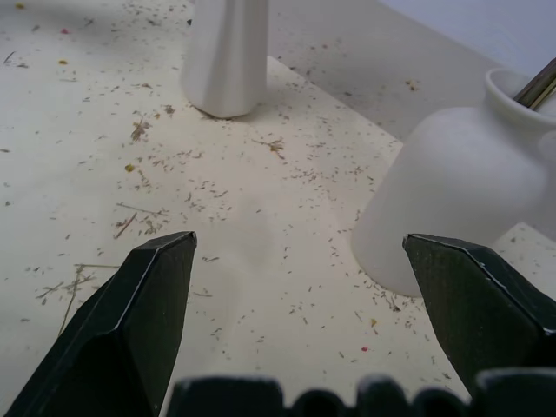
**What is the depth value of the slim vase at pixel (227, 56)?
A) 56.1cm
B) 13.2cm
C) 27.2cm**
C

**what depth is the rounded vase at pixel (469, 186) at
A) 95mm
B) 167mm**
B

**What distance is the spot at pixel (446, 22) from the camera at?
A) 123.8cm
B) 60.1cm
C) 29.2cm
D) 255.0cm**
B

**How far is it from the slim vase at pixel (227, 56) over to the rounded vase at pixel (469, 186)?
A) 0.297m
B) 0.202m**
B

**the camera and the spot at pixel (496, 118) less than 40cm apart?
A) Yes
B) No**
A

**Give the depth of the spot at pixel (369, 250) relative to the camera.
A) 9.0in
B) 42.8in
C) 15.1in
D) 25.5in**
A

